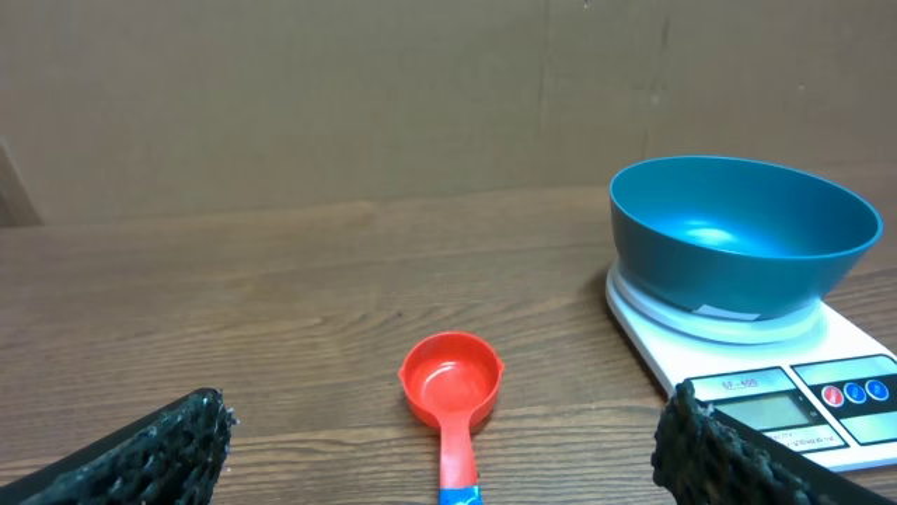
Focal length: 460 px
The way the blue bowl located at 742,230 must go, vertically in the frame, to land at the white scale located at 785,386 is down.
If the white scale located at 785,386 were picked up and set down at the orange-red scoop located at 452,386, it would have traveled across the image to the left.
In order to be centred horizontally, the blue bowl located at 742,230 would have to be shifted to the left.
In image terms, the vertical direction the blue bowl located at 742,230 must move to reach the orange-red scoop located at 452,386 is down.
